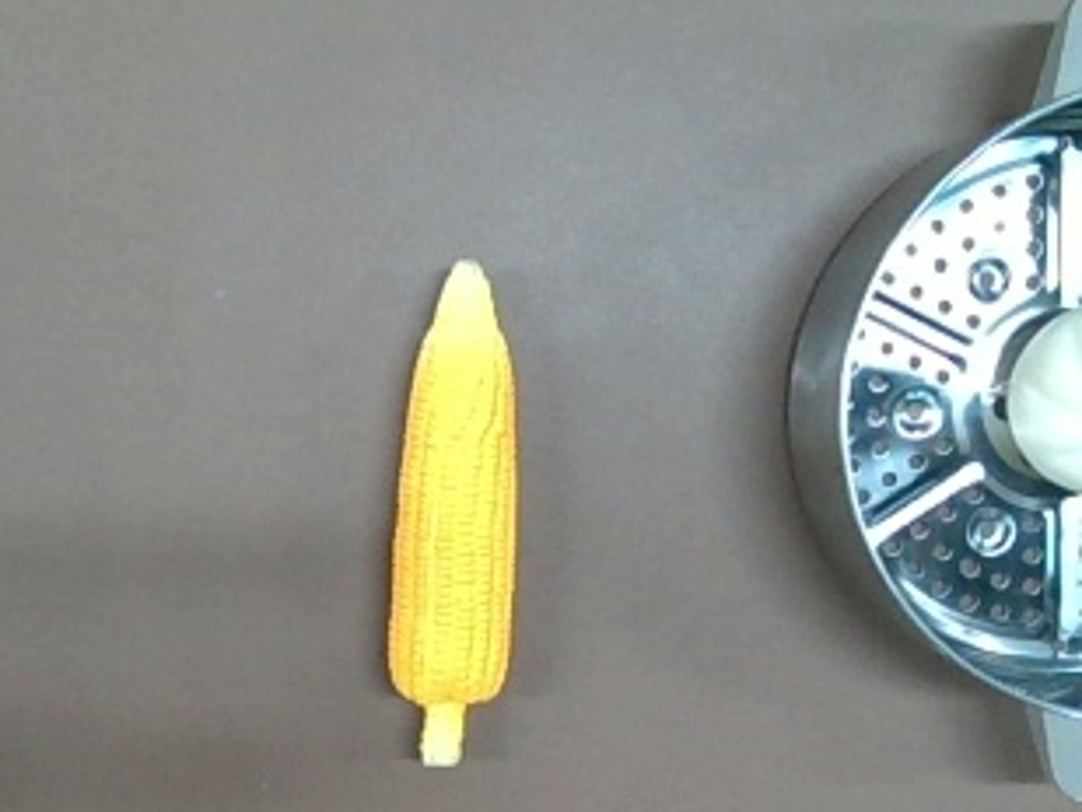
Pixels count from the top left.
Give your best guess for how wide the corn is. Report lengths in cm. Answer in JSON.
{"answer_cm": 5.2}
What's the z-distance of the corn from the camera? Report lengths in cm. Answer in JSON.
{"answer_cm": 54.7}
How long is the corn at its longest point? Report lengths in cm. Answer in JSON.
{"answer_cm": 21.0}
